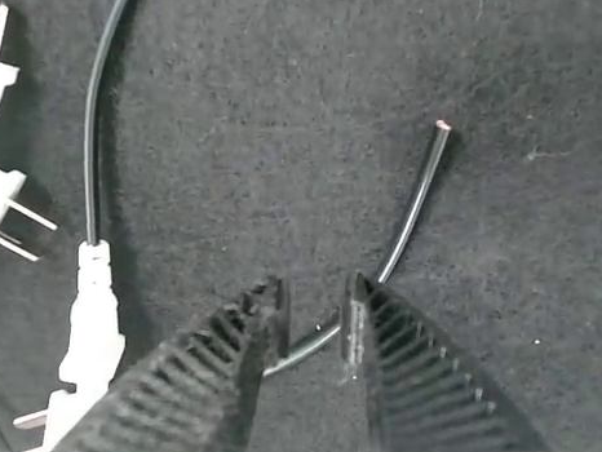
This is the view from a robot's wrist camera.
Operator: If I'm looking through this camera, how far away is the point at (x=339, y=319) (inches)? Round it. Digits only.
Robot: 7
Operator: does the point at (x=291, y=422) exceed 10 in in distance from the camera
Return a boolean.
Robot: False
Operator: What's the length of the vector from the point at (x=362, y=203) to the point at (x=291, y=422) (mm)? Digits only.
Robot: 80
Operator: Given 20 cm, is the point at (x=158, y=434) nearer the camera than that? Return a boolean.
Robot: True
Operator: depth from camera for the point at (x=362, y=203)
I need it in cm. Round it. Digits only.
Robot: 16
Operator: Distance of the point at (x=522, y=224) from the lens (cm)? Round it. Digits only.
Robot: 16
